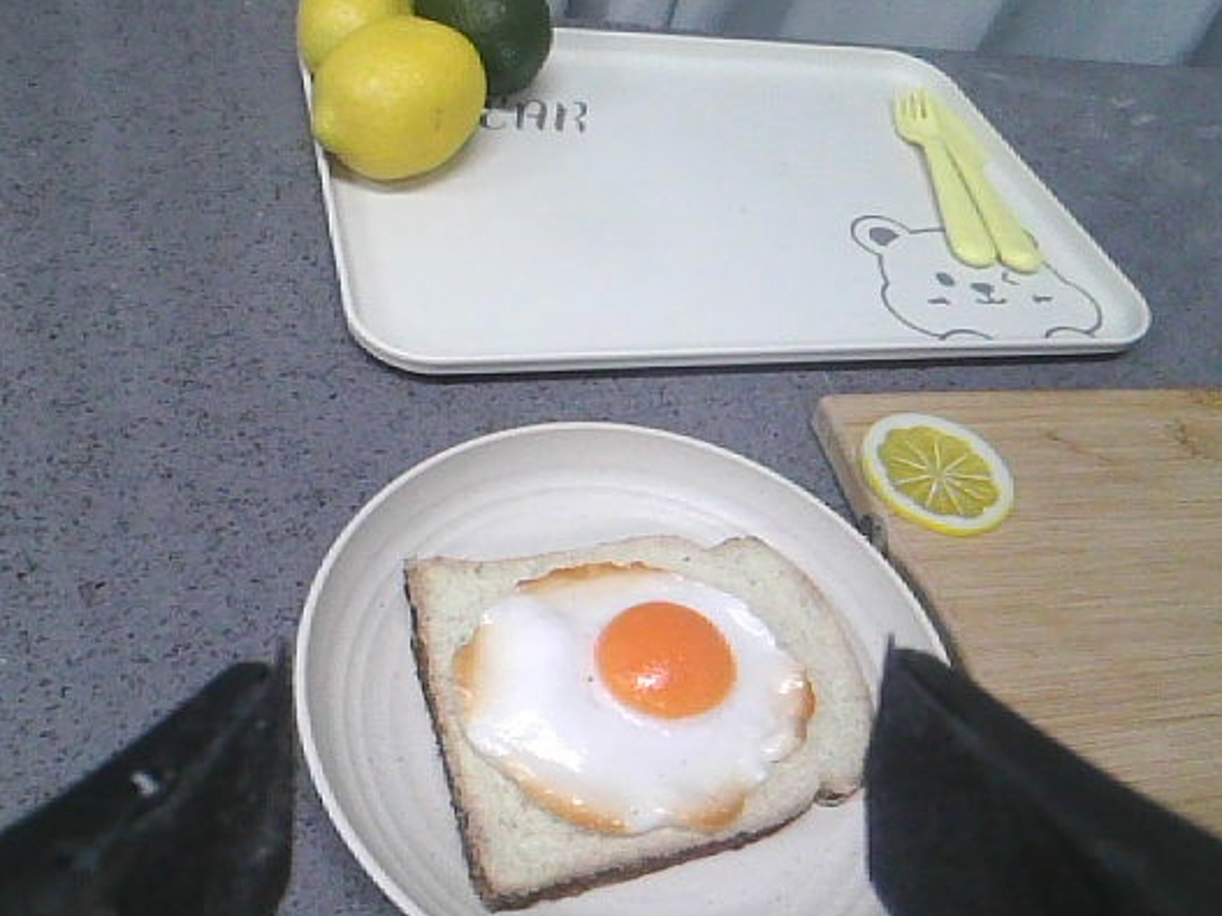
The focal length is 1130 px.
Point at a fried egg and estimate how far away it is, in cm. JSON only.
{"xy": [624, 689], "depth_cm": 32.8}
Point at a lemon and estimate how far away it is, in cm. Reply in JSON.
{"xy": [937, 474], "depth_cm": 43.0}
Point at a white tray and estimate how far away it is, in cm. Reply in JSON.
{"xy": [685, 200], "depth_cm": 55.4}
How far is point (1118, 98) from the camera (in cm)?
73.2
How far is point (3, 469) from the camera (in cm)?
37.0
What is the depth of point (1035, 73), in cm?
73.6
